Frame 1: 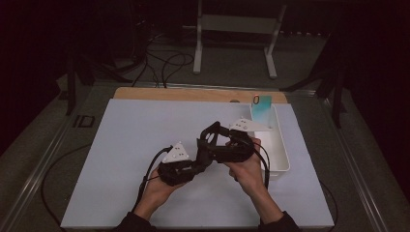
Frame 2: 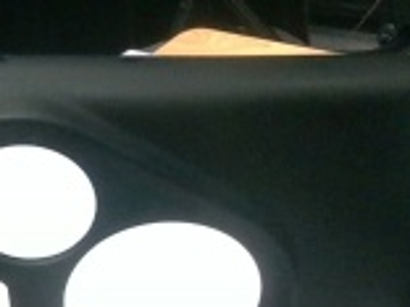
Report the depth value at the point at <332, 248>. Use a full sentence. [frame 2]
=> The point at <332, 248> has a depth from the camera of 8.4 cm.
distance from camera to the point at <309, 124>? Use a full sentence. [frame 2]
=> The point at <309, 124> lies at roughly 7.6 cm from the camera.
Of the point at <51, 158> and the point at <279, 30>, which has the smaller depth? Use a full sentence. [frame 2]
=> Between the point at <279, 30> and the point at <51, 158>, the nearer to the camera turns out to be the point at <51, 158>.
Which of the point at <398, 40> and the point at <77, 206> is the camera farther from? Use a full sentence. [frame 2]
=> Comparing how far the point at <398, 40> and the point at <77, 206> are from the camera, the farther is the point at <398, 40>.
